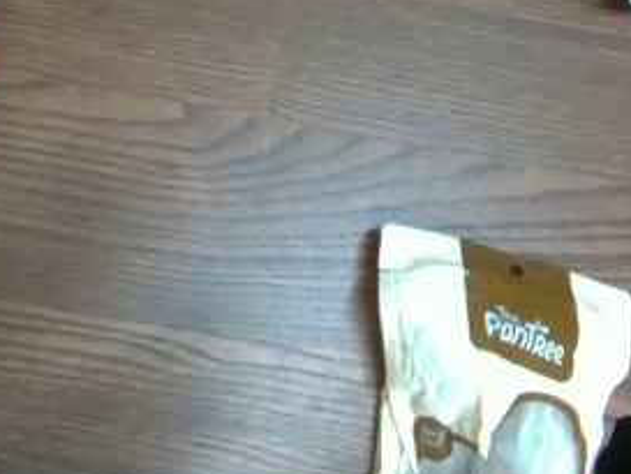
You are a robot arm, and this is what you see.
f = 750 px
What's the z-distance of the bag at x=495, y=438 from the camera?
Answer:
38.0 cm.
please estimate depth for pixel x=454, y=200
Answer:
43.3 cm.
Please report the distance between the lens and pixel x=52, y=440.
Answer:
37.3 cm.
Pixel x=52, y=440 and pixel x=407, y=285: distance?
Answer:
19.6 cm.
Estimate depth: pixel x=246, y=424.
Answer:
39.4 cm.
